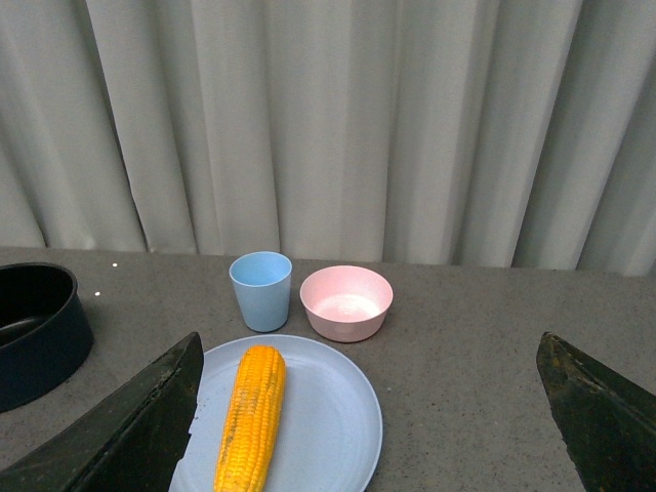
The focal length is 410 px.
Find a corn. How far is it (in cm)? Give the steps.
Location: (251, 414)
Endpoints: (227, 415), (279, 426)
Apparent size = sqrt((279 - 227)**2 + (426 - 415)**2) = 53 px
Actual size ~ 4.9 cm
Distance = focal length * actual size / apparent size = 410 * 4.9 / 53 = 37.9 cm
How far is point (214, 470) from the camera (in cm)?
36.1
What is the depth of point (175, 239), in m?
0.693
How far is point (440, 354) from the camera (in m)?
0.499
